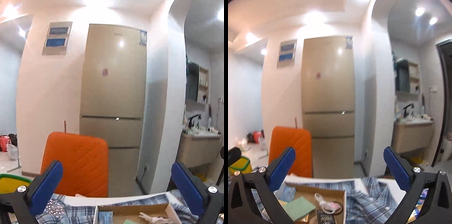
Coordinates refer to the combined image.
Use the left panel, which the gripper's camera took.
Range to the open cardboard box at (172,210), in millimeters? Roughly 282mm.
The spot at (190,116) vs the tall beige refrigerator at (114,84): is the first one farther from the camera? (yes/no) yes
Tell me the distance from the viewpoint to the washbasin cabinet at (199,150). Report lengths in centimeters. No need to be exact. Somewhere near 125cm.
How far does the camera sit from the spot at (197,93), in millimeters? It's about 1605mm away.
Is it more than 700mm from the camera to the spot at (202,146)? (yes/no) yes
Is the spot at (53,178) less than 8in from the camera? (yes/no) yes
